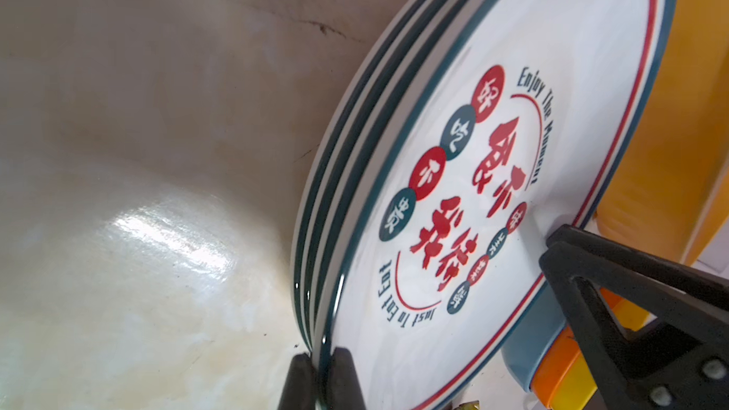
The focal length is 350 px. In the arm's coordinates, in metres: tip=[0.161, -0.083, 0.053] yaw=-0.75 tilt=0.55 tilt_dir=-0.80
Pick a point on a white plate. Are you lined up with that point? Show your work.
White plate: at (543, 57)
Going straight down, the gripper lands at: (240, 263)
Offset right in the image ~ 0.105 m
Offset up in the image ~ 0.065 m
Image right, in the arm's axes = (cos(yaw), sin(yaw)) = (cos(-0.75), sin(-0.75)) = (0.732, -0.682)
Image up, in the arm's axes = (-sin(yaw), cos(yaw)) = (0.682, 0.732)
Move = offset right * image right + offset up * image up = 0.105 * (0.732, -0.682) + 0.065 * (0.682, 0.732) = (0.121, -0.024) m
New position = tip + move = (0.161, -0.083) + (0.121, -0.024) = (0.282, -0.107) m
Length of the move = sqrt(0.121**2 + (-0.024)**2) = 0.123 m
Lined up (within 0.02 m)? 0.123 >= 0.02, so no
